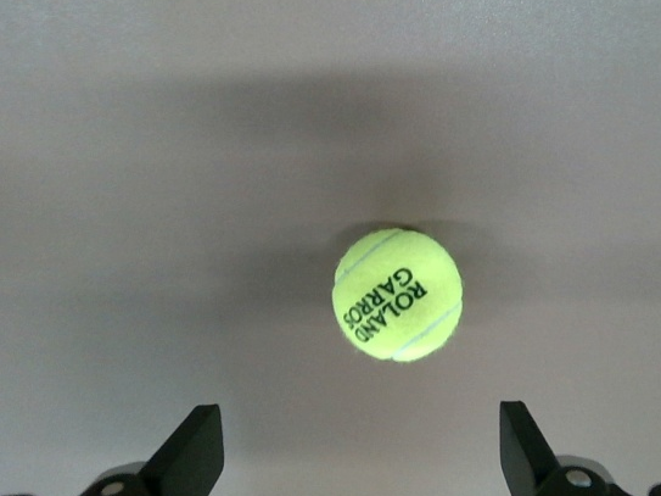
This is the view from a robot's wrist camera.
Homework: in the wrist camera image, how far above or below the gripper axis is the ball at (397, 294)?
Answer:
Up: 0.027 m.
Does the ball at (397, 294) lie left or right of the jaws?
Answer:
Right.
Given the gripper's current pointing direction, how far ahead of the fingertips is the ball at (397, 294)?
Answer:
Approx. 0.061 m.
